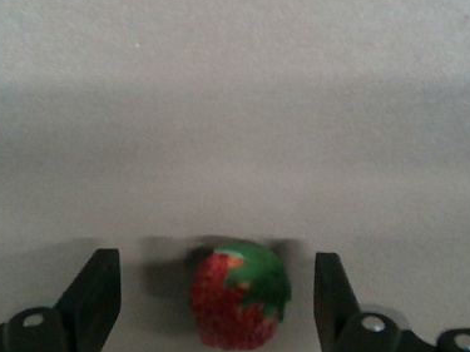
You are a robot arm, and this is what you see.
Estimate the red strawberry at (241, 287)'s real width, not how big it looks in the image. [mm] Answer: roughly 32 millimetres
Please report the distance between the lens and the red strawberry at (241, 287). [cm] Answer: roughly 14.8 centimetres
